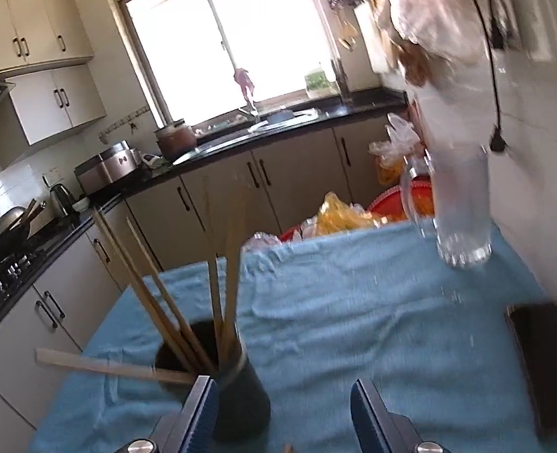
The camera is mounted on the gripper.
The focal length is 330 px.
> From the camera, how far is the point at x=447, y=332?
0.31 m
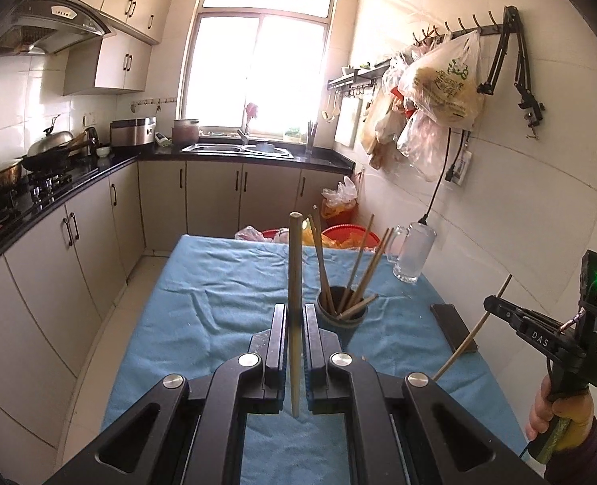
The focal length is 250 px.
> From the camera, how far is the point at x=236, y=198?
1.53 m
